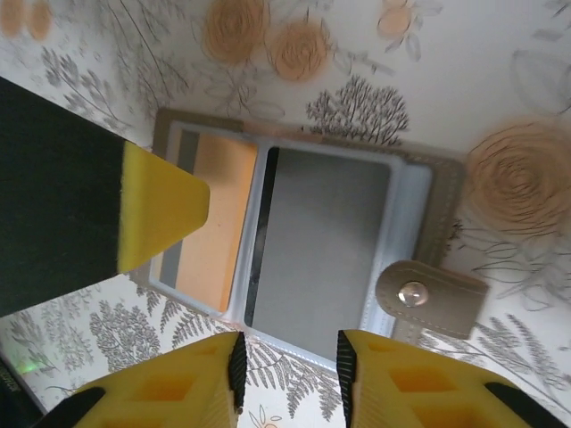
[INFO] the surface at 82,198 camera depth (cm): 8
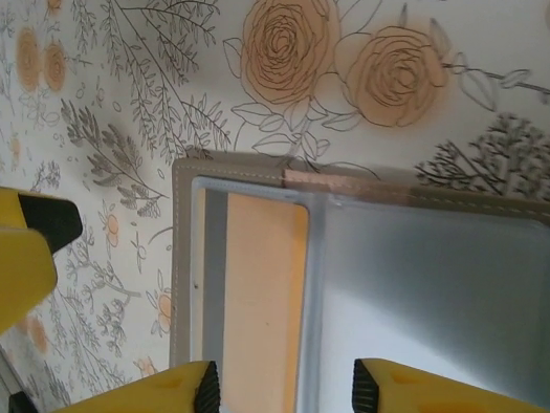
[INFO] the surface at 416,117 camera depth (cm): 11
